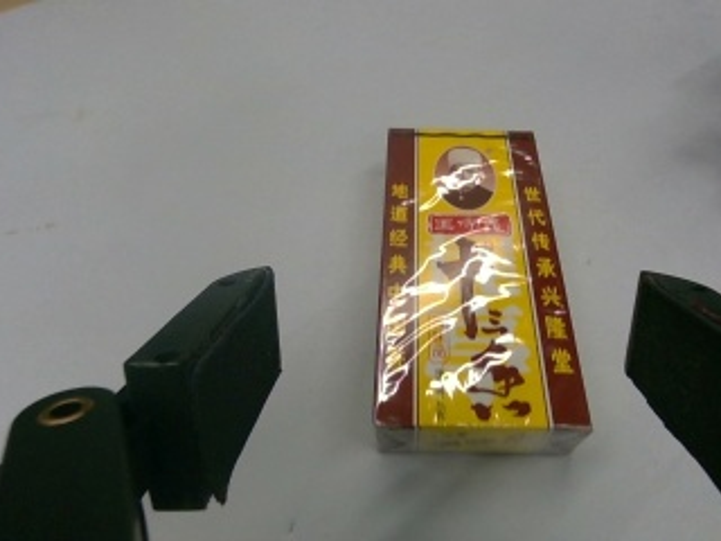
[request] Give a pixel on the yellow-and-maroon box, and its distance along the optical axis in centimeters.
[reply] (x=476, y=289), 20.0 cm
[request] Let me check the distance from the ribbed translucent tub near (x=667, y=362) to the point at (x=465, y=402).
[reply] I can't spot any ribbed translucent tub.
